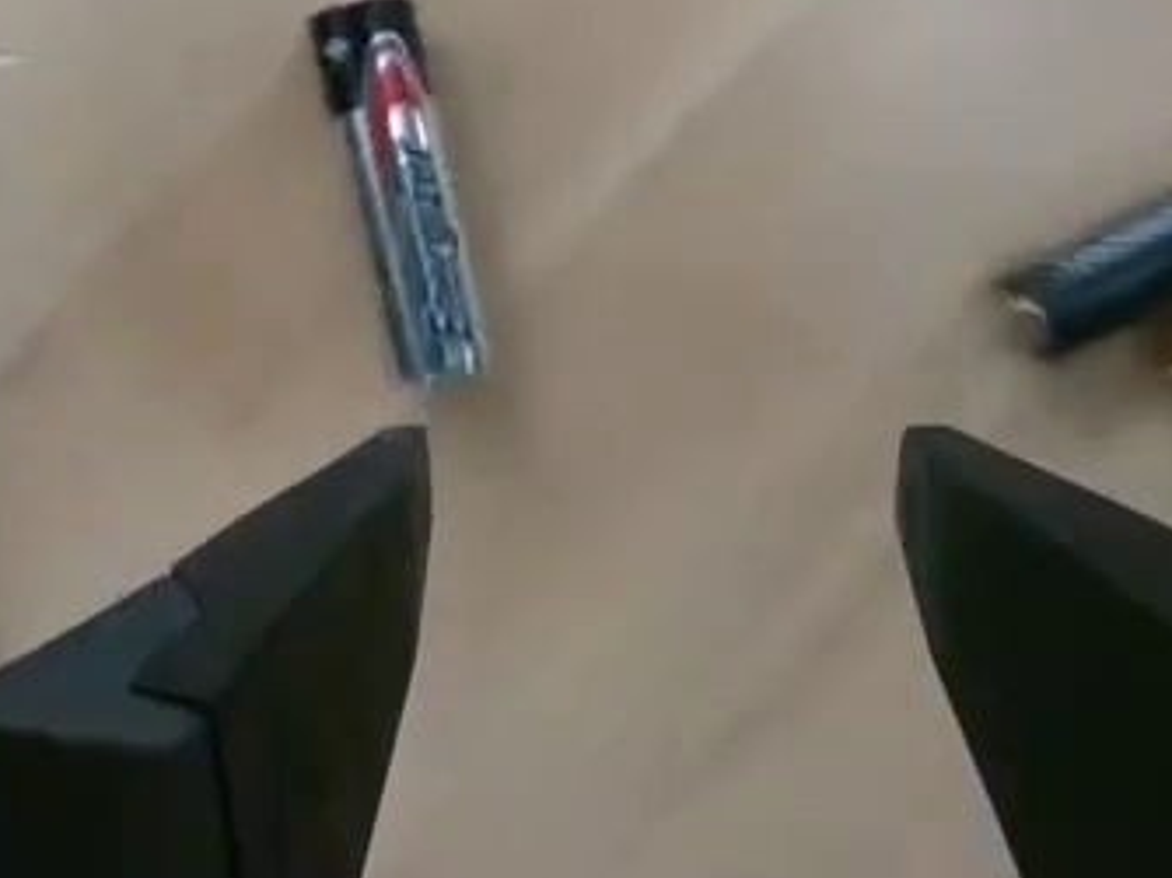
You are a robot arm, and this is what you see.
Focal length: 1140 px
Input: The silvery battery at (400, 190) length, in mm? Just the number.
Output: 49
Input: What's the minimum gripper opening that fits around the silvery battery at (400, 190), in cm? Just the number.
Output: 1.2
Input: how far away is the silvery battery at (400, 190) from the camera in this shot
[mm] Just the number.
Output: 144
